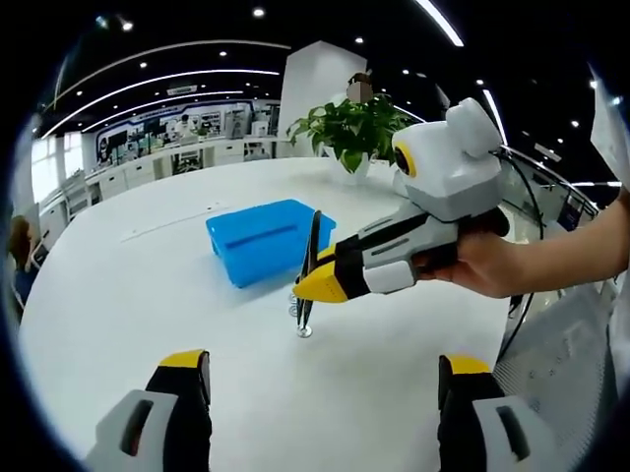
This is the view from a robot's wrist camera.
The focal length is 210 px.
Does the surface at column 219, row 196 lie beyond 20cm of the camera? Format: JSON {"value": true}
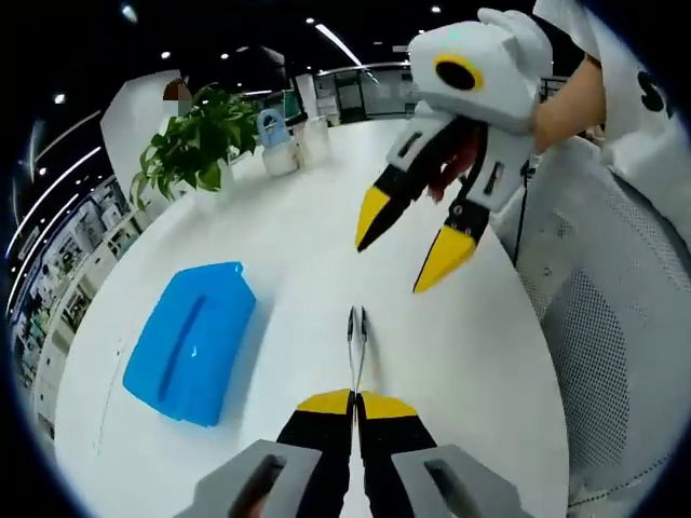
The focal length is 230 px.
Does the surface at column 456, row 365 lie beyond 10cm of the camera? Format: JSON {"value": true}
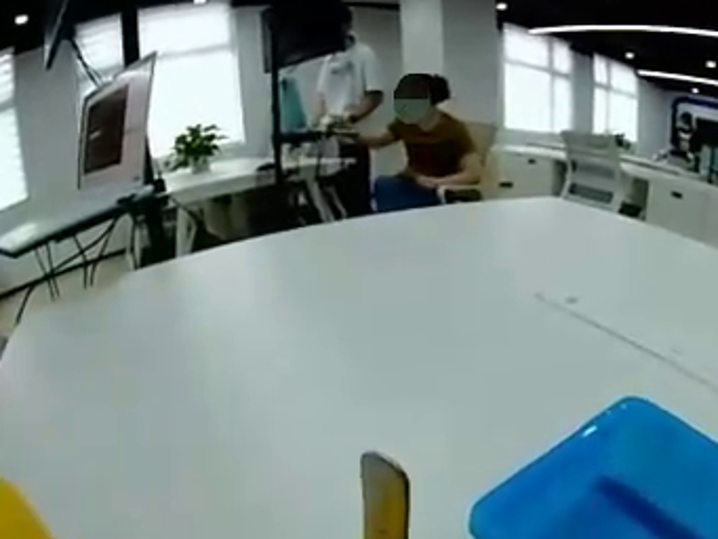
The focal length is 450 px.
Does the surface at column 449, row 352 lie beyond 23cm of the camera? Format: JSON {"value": true}
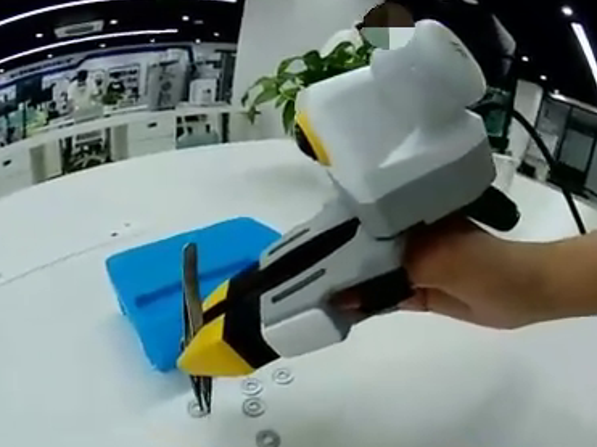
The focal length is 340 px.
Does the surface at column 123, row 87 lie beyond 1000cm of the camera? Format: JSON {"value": false}
